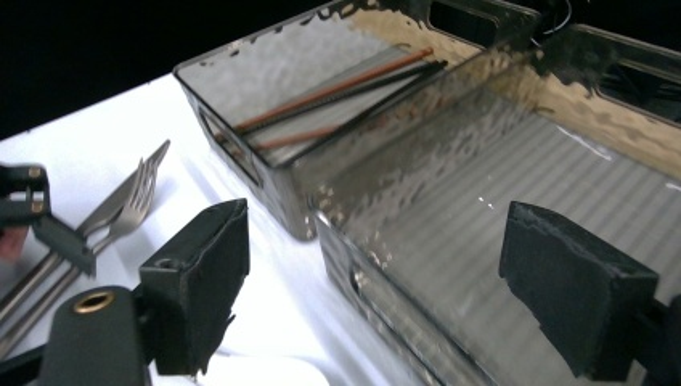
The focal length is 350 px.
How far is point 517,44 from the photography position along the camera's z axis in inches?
10.78

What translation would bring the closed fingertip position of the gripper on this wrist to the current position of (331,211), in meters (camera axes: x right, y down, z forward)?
(-0.014, 0.004, 0.087)

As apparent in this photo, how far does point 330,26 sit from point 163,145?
0.196m

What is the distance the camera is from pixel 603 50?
0.849ft

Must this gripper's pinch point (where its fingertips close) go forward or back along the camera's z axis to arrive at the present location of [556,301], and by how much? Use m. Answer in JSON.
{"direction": "back", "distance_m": 0.036}

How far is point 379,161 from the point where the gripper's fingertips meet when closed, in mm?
94

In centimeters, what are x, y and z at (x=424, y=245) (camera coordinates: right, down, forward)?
(5.8, 3.6, 23.8)

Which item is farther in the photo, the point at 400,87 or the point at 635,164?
the point at 400,87

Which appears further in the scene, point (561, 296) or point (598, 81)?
point (598, 81)

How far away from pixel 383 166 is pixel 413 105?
0.174 feet

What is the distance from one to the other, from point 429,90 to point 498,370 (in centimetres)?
17.2

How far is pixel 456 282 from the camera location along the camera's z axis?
0.718ft

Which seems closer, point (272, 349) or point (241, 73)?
point (272, 349)

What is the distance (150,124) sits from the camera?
0.356 metres

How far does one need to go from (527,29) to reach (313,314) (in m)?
0.267

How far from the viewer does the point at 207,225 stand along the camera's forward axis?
78 millimetres

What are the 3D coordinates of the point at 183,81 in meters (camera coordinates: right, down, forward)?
(-0.115, -0.082, 0.256)

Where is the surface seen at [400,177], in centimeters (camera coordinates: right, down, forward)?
(4.0, -1.0, 23.1)

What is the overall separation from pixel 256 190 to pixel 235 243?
18.1 centimetres

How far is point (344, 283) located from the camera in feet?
0.657

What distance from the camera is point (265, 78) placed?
326 millimetres

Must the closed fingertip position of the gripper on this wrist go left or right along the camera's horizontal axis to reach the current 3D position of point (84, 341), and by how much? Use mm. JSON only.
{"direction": "left", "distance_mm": 46}

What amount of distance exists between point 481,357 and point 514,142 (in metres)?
0.183

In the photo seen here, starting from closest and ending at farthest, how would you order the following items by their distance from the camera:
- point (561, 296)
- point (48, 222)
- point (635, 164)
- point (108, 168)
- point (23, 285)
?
point (561, 296) < point (48, 222) < point (23, 285) < point (635, 164) < point (108, 168)

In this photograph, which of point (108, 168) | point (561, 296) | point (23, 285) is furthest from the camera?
point (108, 168)

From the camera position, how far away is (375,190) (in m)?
0.221

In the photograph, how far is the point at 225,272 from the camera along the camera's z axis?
0.078 metres
